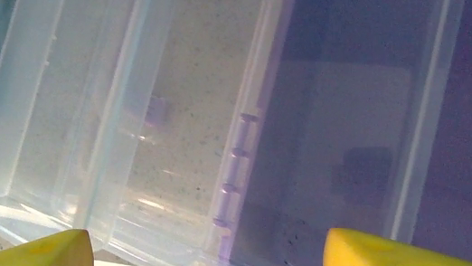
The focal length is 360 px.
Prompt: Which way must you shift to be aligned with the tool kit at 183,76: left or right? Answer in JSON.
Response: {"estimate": "left"}

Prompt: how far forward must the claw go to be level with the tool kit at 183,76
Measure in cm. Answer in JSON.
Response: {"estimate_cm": 16.6}

